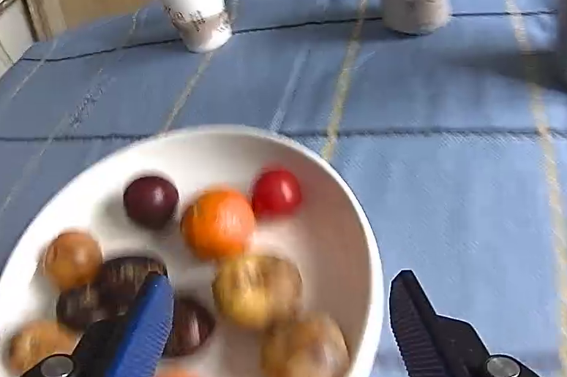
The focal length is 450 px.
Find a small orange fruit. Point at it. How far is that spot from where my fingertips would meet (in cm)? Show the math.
Where the fingertips would meet: at (287, 289), depth ~ 12.9 cm
Small orange fruit: at (216, 223), depth ~ 25.0 cm
Forward = object depth - fingertip depth = 25.0 - 12.9 = 12.1 cm
Right of the fingertips ~ -3.8 cm
Down from the fingertips ~ -0.4 cm
Straight-line distance = sqrt(forward**2 + right**2 + down**2) = sqrt(12.1**2 + (-3.8)**2 + (-0.4)**2) = 12.7 cm
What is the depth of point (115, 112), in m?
0.439
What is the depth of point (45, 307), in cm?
27.4
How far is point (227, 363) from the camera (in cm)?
22.6
